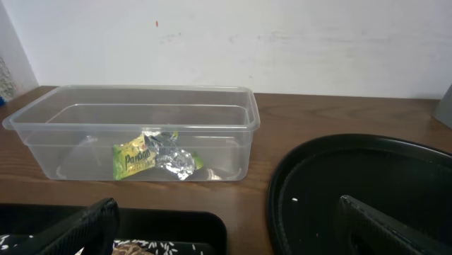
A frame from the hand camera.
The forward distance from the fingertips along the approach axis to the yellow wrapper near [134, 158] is 7.2 in.
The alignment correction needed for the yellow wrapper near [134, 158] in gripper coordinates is 4.8 in to the left and 3.8 in down.
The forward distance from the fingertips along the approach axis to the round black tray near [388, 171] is 8.6 in.
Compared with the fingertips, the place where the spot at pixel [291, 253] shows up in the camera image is lower.
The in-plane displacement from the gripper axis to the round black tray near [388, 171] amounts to 9.9 in to the right and 5.7 in down.
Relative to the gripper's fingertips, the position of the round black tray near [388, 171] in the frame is higher.
